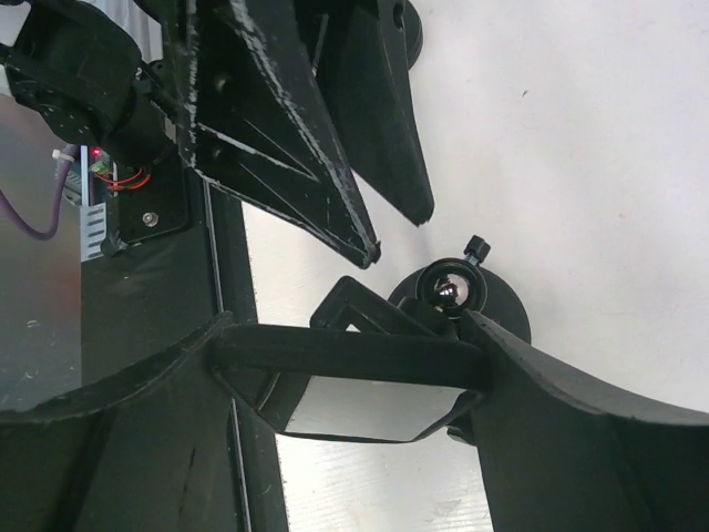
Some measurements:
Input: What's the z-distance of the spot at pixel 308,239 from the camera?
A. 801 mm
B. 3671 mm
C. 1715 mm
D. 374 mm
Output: D
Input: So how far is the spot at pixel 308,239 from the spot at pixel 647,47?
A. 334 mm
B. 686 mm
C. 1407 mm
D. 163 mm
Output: A
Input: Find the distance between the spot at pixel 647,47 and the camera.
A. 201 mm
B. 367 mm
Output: B
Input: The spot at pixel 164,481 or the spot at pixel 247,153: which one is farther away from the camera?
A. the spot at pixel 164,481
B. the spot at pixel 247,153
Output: B
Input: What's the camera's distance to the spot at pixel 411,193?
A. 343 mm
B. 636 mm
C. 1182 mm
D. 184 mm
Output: D
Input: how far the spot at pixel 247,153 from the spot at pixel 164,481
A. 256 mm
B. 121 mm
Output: B
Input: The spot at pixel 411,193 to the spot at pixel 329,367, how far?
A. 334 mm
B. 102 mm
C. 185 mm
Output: B
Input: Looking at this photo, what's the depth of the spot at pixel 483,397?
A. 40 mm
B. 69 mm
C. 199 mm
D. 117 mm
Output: D
